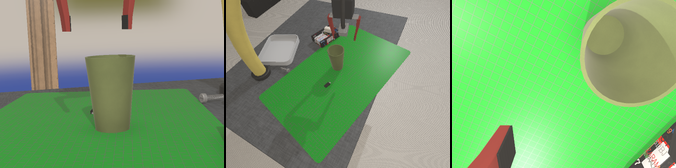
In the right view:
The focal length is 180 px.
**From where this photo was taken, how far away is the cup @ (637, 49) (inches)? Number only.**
7.1

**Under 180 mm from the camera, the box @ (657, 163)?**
Nope

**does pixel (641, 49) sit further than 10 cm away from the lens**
Yep

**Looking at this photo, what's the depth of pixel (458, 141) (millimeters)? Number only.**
281

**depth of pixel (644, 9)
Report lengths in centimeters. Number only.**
13.2

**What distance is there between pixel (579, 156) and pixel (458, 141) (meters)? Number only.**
0.187

